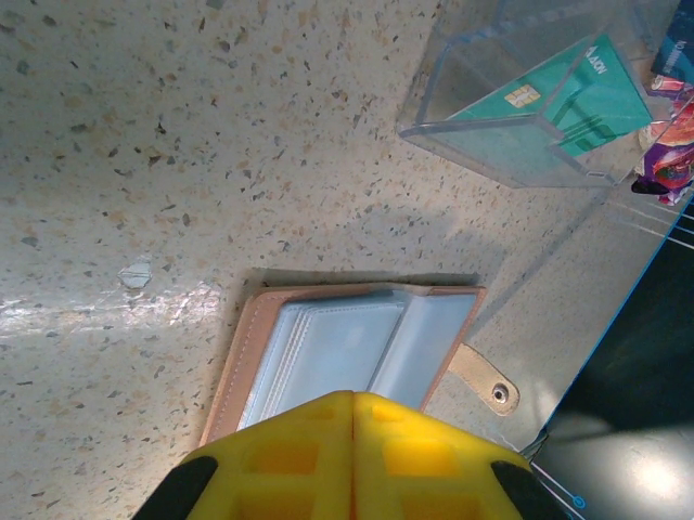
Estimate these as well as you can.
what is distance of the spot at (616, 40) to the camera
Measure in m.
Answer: Approx. 0.121 metres.
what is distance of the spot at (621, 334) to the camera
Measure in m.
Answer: Approx. 0.637 metres.
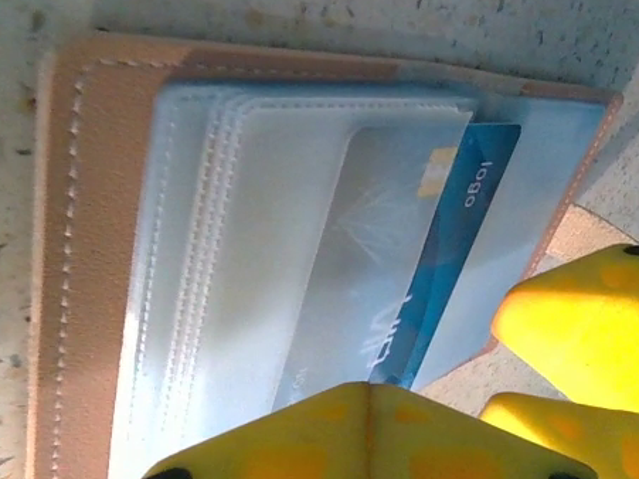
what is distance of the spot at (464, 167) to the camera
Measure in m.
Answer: Approx. 0.113 metres.
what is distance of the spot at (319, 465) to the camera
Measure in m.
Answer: Approx. 0.068 metres.
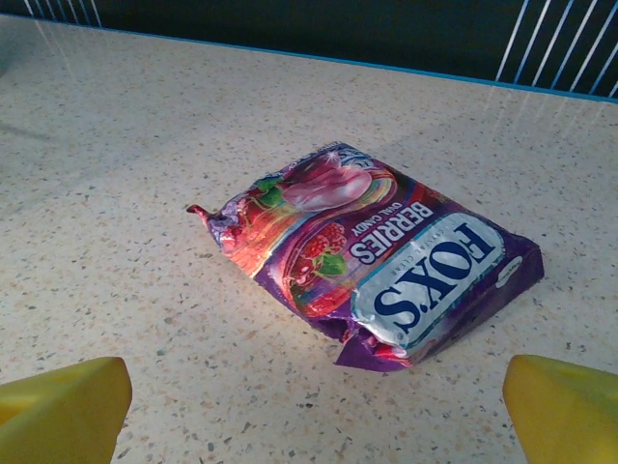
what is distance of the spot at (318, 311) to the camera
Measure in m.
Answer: Approx. 0.160 metres.
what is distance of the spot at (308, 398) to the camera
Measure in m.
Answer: Approx. 0.167 metres.
